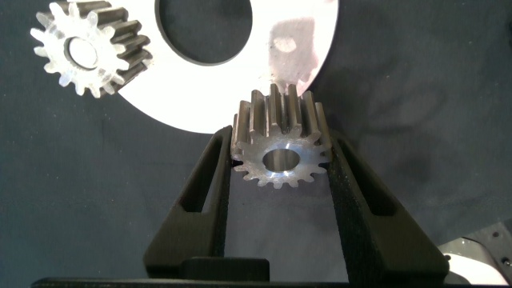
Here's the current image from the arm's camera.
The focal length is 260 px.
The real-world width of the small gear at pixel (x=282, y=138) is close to 3.8 cm.
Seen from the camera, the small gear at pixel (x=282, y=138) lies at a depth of 9.8 cm.
